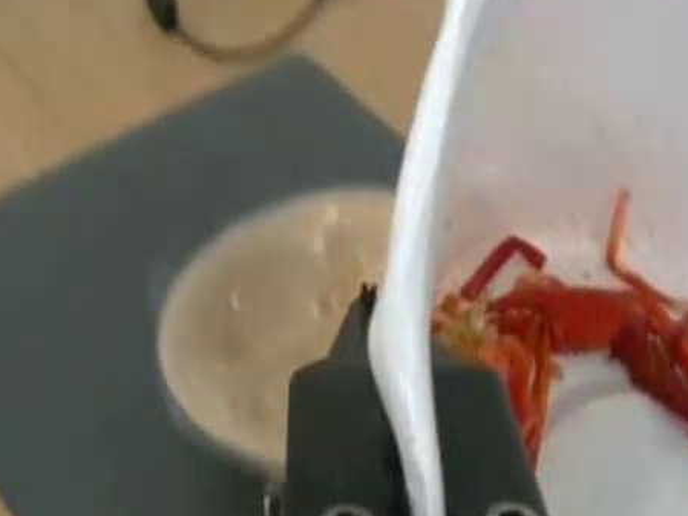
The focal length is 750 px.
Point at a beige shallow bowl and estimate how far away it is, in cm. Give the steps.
Pixel: (261, 299)
Edges: (200, 430), (322, 192)
Size in the image = √((322 − 200)² + (430 − 192)²) = 267 px
Real size ≈ 15.5 cm
Distance = focal length × real size / size in the image = 750 × 15.5 / 267 = 43.5 cm
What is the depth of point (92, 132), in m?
0.58
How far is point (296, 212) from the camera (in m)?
0.45
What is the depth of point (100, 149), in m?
0.57
